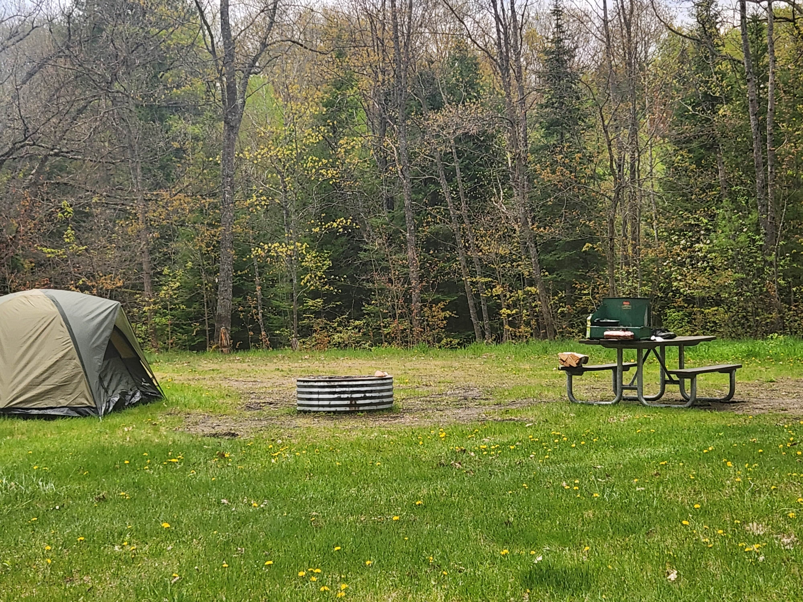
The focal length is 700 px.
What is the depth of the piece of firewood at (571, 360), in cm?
887.5
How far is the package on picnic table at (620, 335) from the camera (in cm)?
821.1
